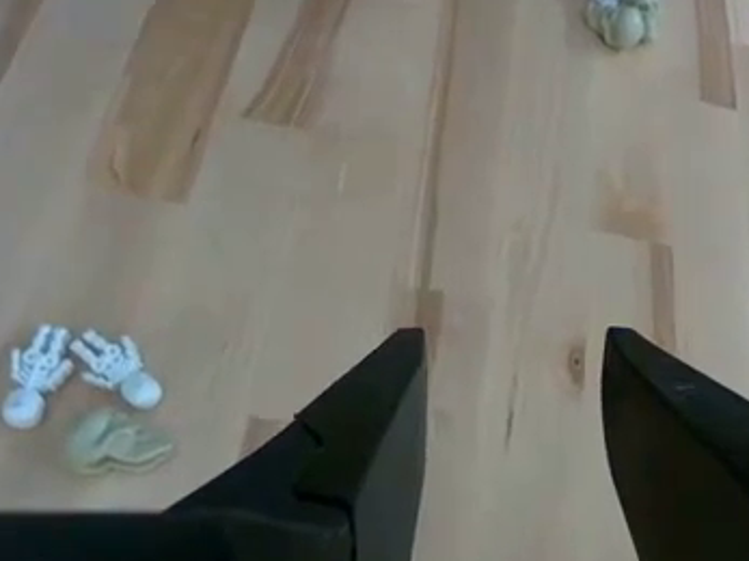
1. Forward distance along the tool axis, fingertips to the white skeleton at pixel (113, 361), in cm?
12 cm from the fingertips.
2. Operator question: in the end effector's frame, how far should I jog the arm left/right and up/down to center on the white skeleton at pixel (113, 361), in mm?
Move 133 mm to the left and 67 mm down.
